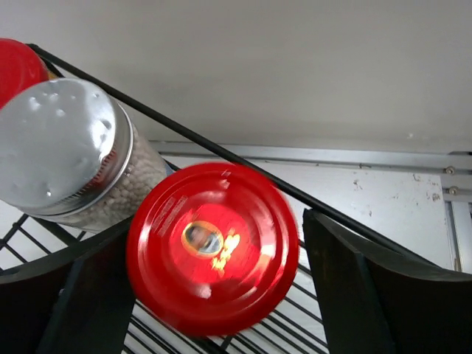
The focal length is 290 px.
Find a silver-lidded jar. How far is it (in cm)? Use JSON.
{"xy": [79, 167], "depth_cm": 10.7}
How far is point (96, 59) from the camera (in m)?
0.30
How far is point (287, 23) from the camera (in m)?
0.24
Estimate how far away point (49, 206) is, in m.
0.11
